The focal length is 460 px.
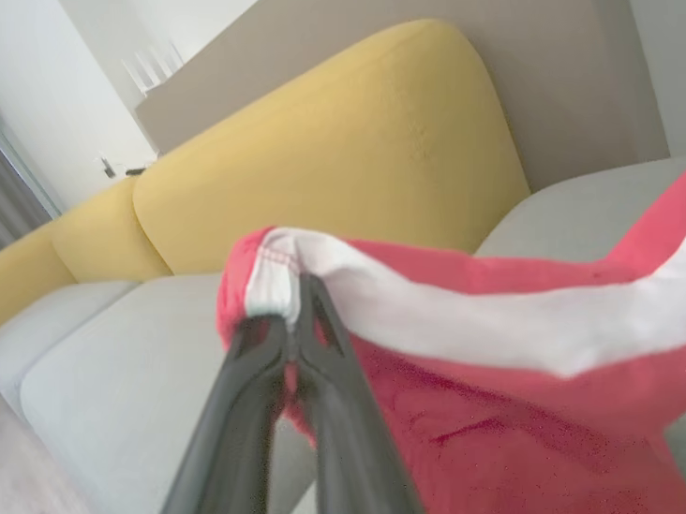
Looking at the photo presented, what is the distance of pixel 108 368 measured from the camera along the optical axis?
3.002 feet

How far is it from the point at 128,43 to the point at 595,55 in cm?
165.1

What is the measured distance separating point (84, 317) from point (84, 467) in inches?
35.35

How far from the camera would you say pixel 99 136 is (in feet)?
6.492

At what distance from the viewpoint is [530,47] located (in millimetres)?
859

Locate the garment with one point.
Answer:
(531, 362)

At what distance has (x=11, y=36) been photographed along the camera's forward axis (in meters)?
1.907

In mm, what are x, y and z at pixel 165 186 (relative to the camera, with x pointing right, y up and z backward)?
(-515, 205, -1276)

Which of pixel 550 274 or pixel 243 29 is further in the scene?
pixel 243 29

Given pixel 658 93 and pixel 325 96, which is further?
pixel 658 93

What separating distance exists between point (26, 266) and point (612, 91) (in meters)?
2.686

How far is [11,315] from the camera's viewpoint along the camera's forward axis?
2.318 m

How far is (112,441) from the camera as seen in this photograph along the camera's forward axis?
68.3 centimetres

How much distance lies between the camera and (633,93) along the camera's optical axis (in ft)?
2.862

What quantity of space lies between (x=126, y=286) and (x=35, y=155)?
1.676 m

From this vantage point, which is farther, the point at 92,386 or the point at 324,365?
the point at 92,386

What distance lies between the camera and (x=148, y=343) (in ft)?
3.024

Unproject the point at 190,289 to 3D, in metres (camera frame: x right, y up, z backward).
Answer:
(-0.395, -0.085, -1.151)
